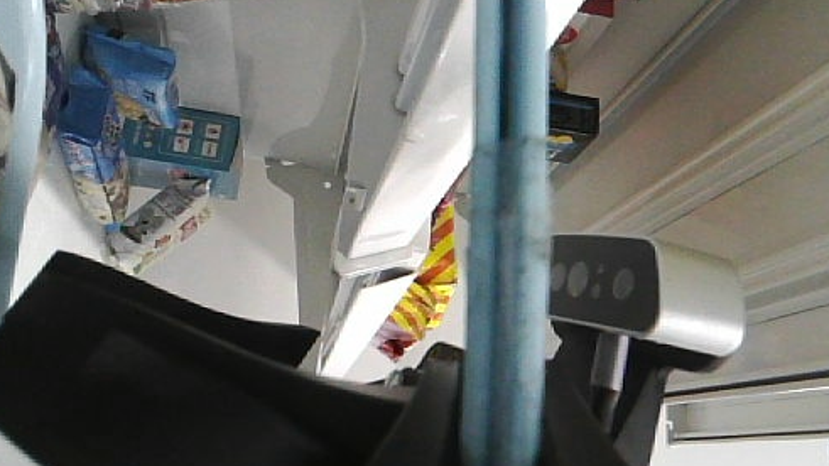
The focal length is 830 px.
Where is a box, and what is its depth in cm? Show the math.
Pixel: (201, 149)
Edge pixels: (178, 177), (188, 109)
Size in pixels = √((188 − 178)² + (177 − 109)²) = 69 px
Real size ≈ 9.4 cm
Distance = focal length × real size ÷ size in pixels = 830 × 9.4 ÷ 69 = 113.1 cm
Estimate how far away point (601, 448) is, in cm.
9.3
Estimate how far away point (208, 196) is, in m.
1.16
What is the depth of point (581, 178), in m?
1.10
